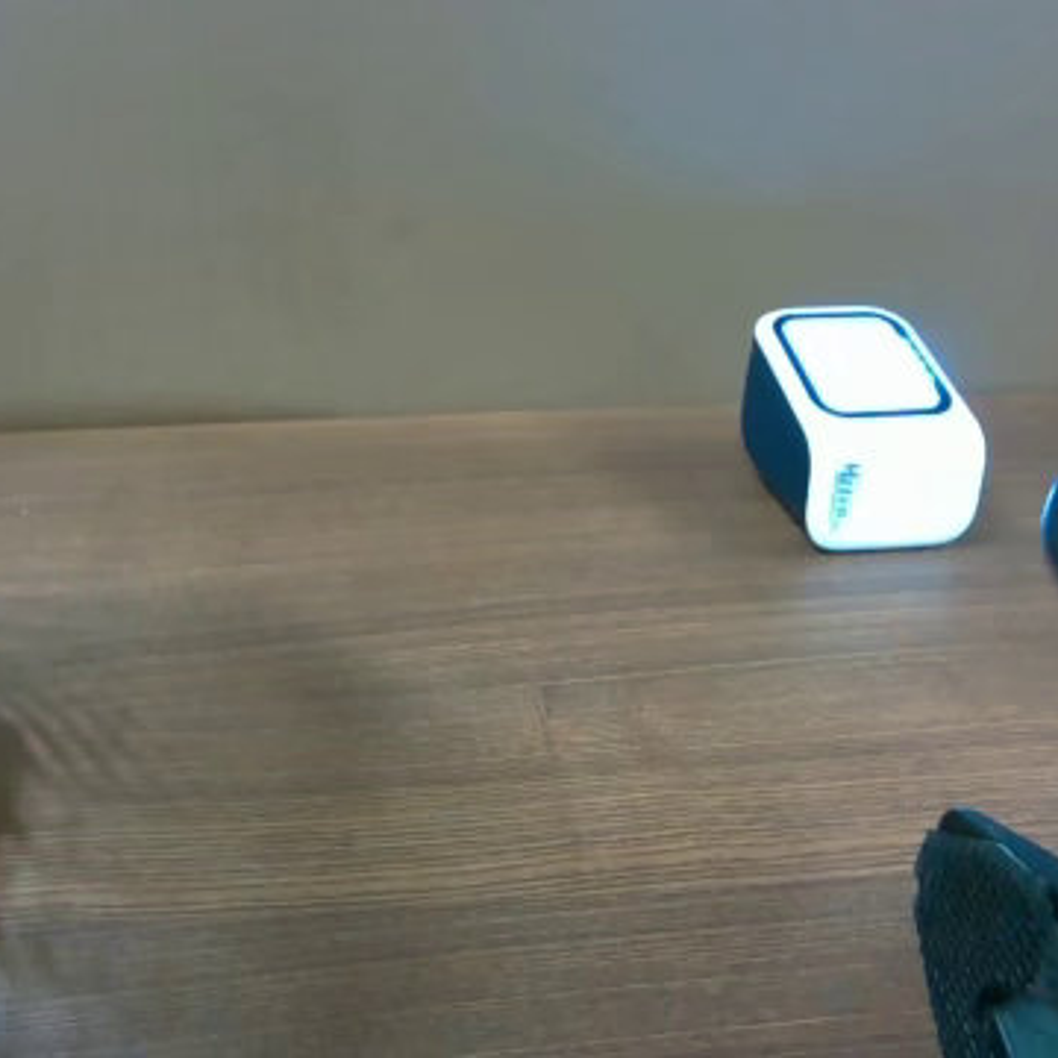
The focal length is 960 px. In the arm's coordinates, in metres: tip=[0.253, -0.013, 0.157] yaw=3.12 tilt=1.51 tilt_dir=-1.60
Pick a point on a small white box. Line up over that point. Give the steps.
Small white box: at (862, 439)
Spot straight below the gripper: below the image
Gap right in the image ≈ 0.202 m
Gap up in the image ≈ 0.344 m
Image right, in the arm's axes = (cos(yaw), sin(yaw)) = (cos(3.12), sin(3.12)) = (-1.000, 0.022)
Image up, in the arm's axes = (-sin(yaw), cos(yaw)) = (-0.022, -1.000)
Move = gap right × image right + gap up × image up = 0.202 × (-1.000, 0.022) + 0.344 × (-0.022, -1.000) = (-0.210, -0.340) m
Target = tip + move = (0.253, -0.013) + (-0.210, -0.340) = (0.043, -0.353) m
Distance to move = √((-0.210)² + (-0.340)²) = 0.400 m
Lined up already (within 0.02 m)? 0.400 ≥ 0.02, so no
